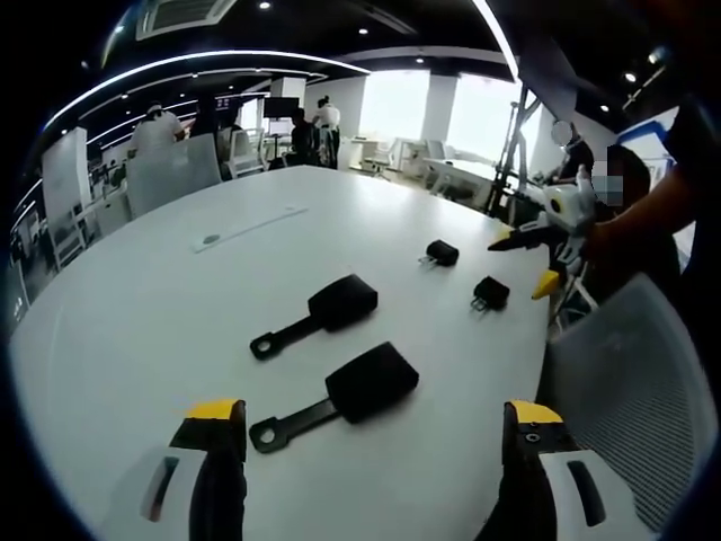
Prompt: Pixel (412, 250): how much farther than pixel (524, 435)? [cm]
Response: 36.8 cm

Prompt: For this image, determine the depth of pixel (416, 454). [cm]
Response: 16.4 cm

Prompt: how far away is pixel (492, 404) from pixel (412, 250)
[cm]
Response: 30.0 cm

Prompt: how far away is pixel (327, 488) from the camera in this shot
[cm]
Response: 13.5 cm

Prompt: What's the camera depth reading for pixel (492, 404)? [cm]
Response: 20.4 cm

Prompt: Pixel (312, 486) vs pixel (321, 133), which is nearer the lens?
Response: pixel (312, 486)

